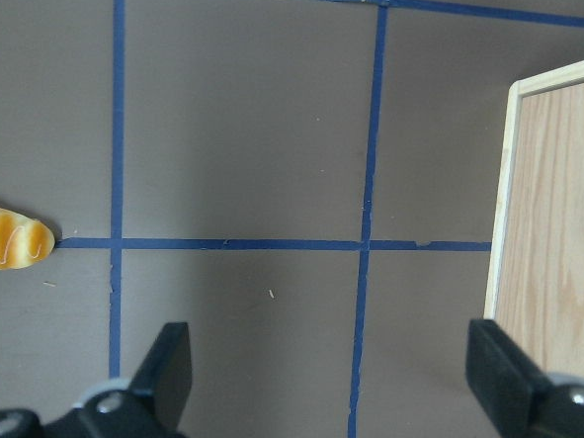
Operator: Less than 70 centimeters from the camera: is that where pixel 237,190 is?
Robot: yep
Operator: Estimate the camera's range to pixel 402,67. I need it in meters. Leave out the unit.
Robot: 0.46
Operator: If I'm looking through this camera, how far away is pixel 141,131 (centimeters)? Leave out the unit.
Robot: 43
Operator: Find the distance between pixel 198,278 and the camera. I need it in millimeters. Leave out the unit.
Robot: 451
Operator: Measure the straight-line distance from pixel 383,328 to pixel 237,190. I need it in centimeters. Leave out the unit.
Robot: 21
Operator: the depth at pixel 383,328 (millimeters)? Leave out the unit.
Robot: 485
